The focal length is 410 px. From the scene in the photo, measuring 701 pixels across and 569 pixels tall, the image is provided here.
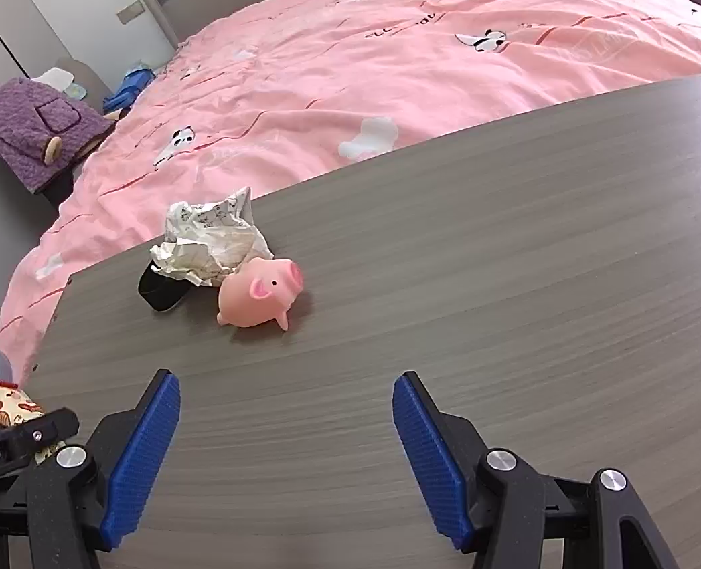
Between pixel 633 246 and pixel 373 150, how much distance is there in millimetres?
303

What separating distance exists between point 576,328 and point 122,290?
32.1 centimetres

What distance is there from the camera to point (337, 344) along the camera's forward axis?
8.08 inches

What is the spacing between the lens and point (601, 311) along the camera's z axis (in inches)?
6.44

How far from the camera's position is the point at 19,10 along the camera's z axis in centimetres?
136.0

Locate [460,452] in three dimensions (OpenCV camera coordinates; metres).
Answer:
(0.025, 0.037, 0.084)

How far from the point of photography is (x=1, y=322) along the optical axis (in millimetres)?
600

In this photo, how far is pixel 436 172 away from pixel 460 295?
0.10 meters

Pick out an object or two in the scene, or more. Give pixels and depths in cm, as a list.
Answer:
- pink toy pig [259,293]: 20.3 cm
- grey table [520,261]: 19.7 cm
- pink bed [420,47]: 55.5 cm

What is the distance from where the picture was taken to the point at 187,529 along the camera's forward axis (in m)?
0.16

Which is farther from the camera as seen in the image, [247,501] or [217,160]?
[217,160]

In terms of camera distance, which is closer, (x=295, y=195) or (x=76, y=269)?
(x=295, y=195)

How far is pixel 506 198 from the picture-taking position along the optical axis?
0.23 metres

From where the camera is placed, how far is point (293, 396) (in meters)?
0.19

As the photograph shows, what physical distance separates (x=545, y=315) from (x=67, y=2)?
279.9 centimetres

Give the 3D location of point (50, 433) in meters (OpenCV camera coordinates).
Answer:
(-0.161, 0.085, 0.171)

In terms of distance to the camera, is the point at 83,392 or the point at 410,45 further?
the point at 410,45

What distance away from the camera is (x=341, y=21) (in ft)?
2.80
